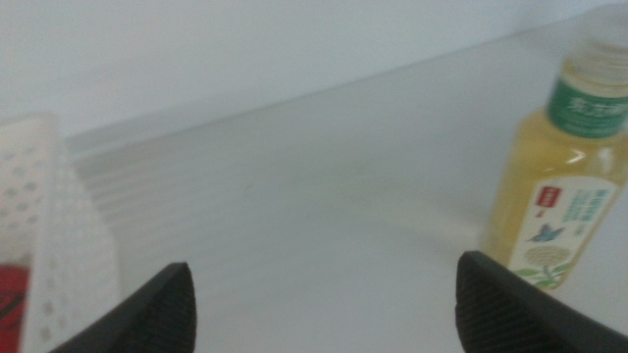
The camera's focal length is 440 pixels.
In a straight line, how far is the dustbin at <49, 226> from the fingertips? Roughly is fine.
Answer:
Roughly 23 centimeters.
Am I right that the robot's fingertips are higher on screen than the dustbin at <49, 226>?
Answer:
No.
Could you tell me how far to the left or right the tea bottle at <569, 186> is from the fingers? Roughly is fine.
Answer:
14 centimeters to the right, more or less.
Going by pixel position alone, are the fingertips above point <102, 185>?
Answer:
No.
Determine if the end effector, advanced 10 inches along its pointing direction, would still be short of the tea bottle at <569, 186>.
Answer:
No
